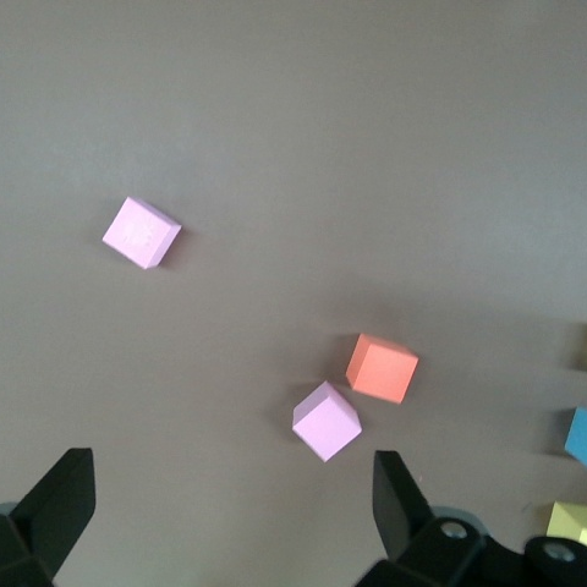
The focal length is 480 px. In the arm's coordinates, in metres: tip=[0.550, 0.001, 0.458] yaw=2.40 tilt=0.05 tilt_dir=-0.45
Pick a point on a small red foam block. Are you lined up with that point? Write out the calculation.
Small red foam block: at (383, 366)
Spot straight below the gripper: (271, 310)
Offset right in the image ≈ 0.135 m
Offset up in the image ≈ -0.062 m
Image right, in the arm's axes = (cos(yaw), sin(yaw)) = (cos(2.40), sin(2.40)) = (-0.737, 0.675)
Image up, in the arm's axes = (-sin(yaw), cos(yaw)) = (-0.675, -0.737)
Move = offset right * image right + offset up * image up = 0.135 * (-0.737, 0.675) + (-0.062) * (-0.675, -0.737) = (-0.058, 0.137) m
Goal = tip + move = (0.550, 0.001) + (-0.058, 0.137) = (0.492, 0.138) m
Distance to move = sqrt((-0.058)^2 + 0.137^2) = 0.149 m
Lined up (within 0.02 m)? 0.149 >= 0.02, so no
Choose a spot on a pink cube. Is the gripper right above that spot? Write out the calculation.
Pink cube: at (141, 232)
Spot straight below the gripper: (271, 310)
Offset right in the image ≈ -0.149 m
Offset up in the image ≈ 0.102 m
Image right, in the arm's axes = (cos(yaw), sin(yaw)) = (cos(2.40), sin(2.40)) = (-0.737, 0.675)
Image up, in the arm's axes = (-sin(yaw), cos(yaw)) = (-0.675, -0.737)
Move = offset right * image right + offset up * image up = -0.149 * (-0.737, 0.675) + 0.102 * (-0.675, -0.737) = (0.041, -0.176) m
Goal = tip + move = (0.550, 0.001) + (0.041, -0.176) = (0.591, -0.175) m
Distance to move = sqrt(0.041^2 + (-0.176)^2) = 0.181 m
Lined up (within 0.02 m)? 0.181 >= 0.02, so no
